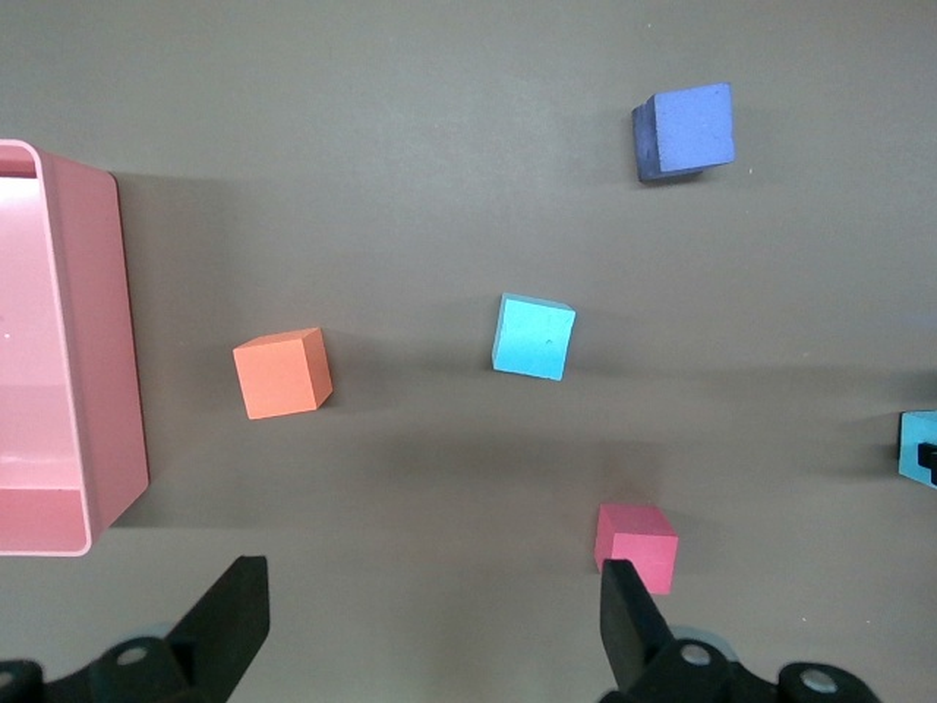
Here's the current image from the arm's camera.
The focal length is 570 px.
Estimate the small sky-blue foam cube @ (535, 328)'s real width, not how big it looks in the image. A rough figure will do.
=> about 6 centimeters
